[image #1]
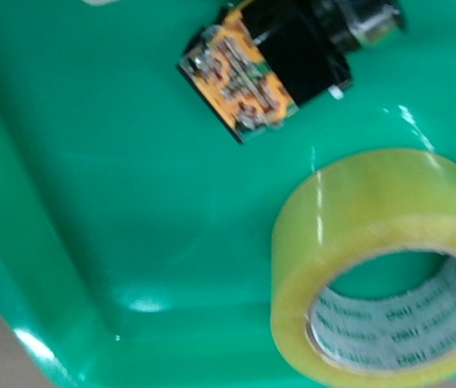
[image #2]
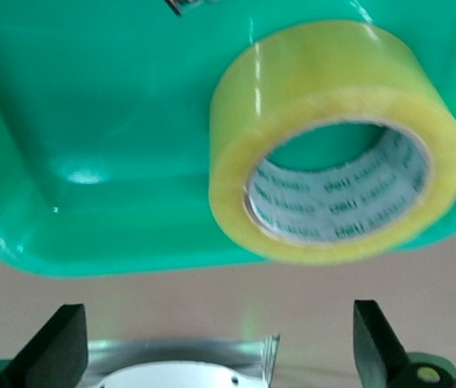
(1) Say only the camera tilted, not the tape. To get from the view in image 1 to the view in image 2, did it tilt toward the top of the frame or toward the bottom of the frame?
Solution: Toward the bottom of the frame.
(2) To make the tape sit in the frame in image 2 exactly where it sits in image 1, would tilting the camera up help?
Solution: Yes.
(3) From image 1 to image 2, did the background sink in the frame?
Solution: No.
